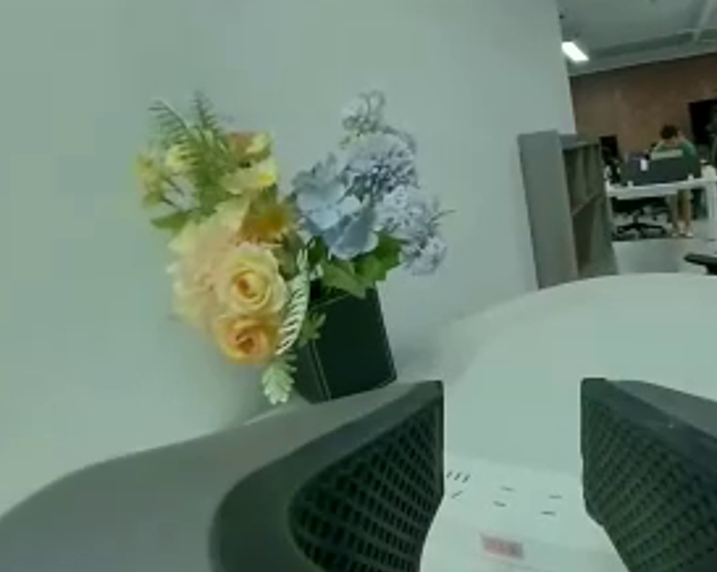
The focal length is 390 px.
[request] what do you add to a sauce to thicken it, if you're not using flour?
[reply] A cornstarch slurry
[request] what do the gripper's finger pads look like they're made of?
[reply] They look like dark rubber or plastic with a grid texture.
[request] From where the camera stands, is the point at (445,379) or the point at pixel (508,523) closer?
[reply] The point at pixel (508,523)
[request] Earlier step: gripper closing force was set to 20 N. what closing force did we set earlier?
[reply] It was set to 20 N.
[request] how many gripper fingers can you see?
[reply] Two gripper fingers are visible.
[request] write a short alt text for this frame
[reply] A gripper camera view of a flower arrangement in a dark pot against a pale wall, with an office in the background.
